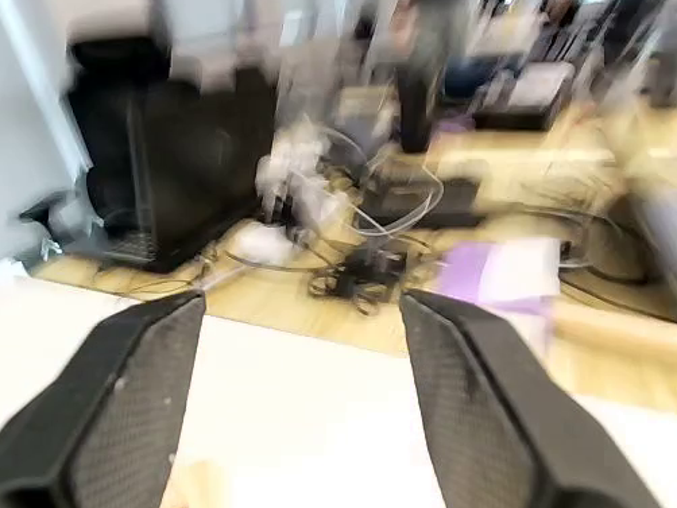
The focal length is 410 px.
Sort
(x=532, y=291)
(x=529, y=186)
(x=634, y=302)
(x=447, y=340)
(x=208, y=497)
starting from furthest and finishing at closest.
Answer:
(x=529, y=186), (x=634, y=302), (x=532, y=291), (x=208, y=497), (x=447, y=340)

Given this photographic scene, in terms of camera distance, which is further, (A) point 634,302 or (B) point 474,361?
(A) point 634,302

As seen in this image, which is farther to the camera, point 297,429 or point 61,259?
point 61,259

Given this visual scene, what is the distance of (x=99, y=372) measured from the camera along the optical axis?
0.059 m

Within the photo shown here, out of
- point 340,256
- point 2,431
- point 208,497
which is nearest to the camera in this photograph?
point 2,431

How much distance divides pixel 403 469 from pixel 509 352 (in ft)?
0.928

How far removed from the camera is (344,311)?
0.491 meters

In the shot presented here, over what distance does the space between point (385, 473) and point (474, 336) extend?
281 mm

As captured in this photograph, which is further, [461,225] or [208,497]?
[461,225]

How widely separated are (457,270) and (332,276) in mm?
162

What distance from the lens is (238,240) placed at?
651mm

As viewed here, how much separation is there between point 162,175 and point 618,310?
22.01 inches

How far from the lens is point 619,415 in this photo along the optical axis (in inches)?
13.37

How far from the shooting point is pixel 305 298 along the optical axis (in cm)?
51.7

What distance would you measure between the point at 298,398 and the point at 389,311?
0.164 meters

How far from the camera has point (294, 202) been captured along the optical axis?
60.6cm

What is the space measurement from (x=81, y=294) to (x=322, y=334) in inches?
13.96

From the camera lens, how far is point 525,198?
0.727 metres

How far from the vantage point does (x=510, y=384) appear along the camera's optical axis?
0.203 feet

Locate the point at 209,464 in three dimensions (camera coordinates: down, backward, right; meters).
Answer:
(0.171, -0.318, -0.105)

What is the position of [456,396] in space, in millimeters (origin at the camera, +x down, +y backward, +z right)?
(25, -72, 20)

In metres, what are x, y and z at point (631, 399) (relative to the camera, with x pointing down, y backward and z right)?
(0.123, -0.363, 0.246)

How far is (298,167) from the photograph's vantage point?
62.5 cm
